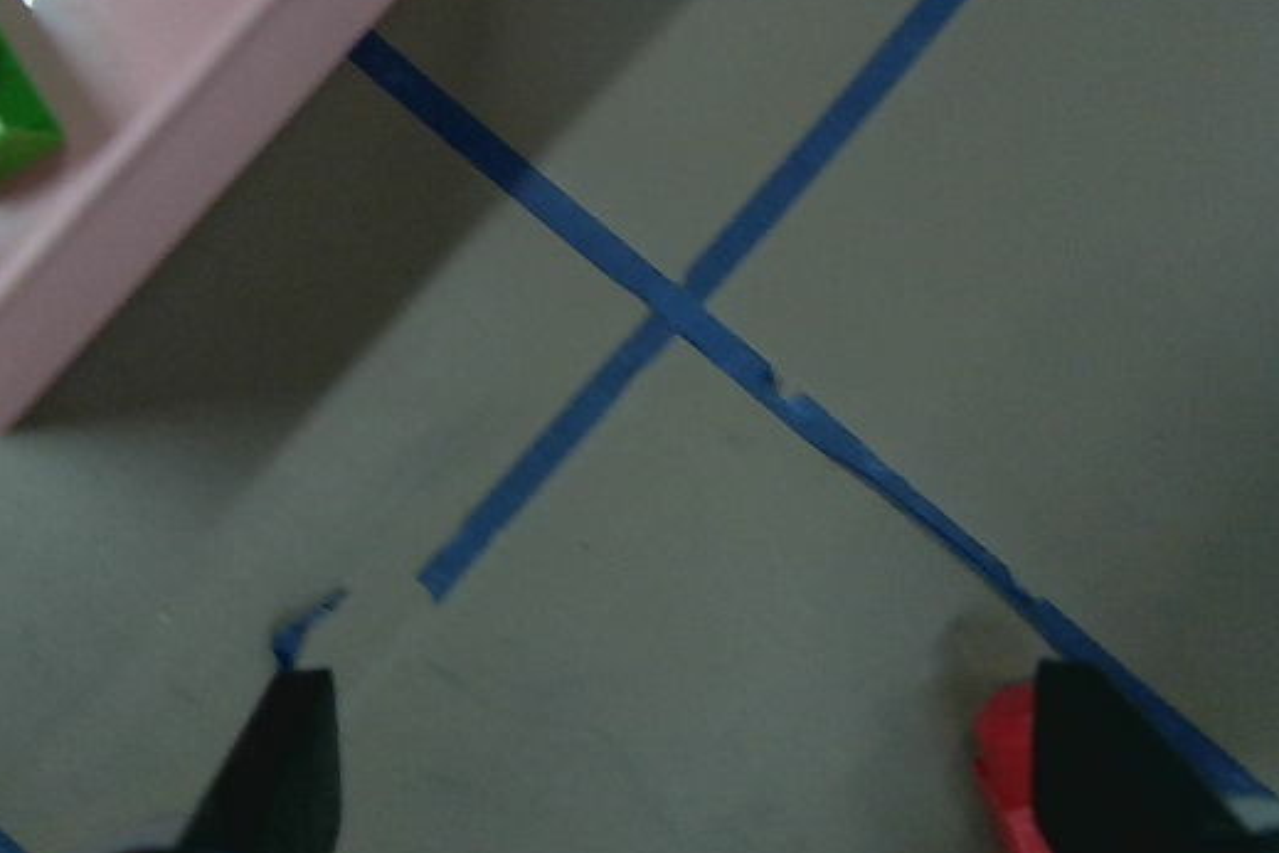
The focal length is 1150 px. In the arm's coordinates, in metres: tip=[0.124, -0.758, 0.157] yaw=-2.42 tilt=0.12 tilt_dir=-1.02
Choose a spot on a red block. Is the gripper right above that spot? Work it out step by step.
Red block: pixel (1009, 782)
Going straight down, the gripper lands at: (629, 495)
Gap right in the picture ≈ 0.095 m
Gap up in the picture ≈ -0.073 m
Picture right, in the arm's axes = (cos(yaw), sin(yaw)) = (cos(-2.42), sin(-2.42)) = (-0.751, -0.661)
Picture up, in the arm's axes = (-sin(yaw), cos(yaw)) = (0.661, -0.751)
Move = gap right × picture right + gap up × picture up = 0.095 × (-0.751, -0.661) + (-0.073) × (0.661, -0.751) = (-0.120, -0.008) m
New position = tip + move = (0.124, -0.758) + (-0.120, -0.008) = (0.004, -0.766) m
Distance to move = √((-0.120)² + (-0.008)²) = 0.120 m
Lined up (within 0.02 m)? 0.120 ≥ 0.02, so no
